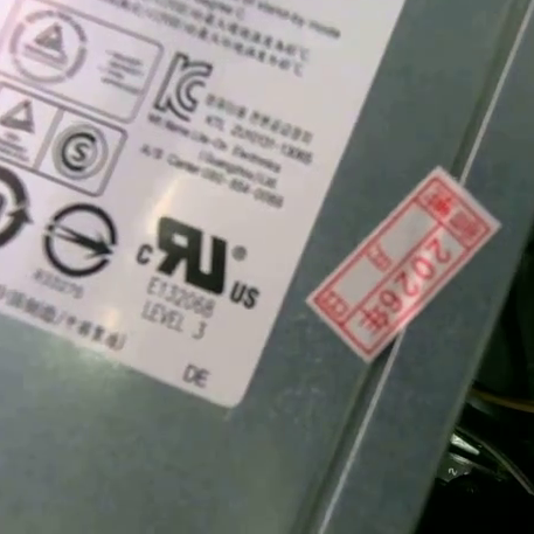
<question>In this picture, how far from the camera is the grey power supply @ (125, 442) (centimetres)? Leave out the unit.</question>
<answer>3.5</answer>
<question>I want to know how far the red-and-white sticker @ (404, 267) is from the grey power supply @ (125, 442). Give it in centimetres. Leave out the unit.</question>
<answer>2.5</answer>
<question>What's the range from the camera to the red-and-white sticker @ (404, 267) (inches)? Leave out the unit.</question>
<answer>1.4</answer>
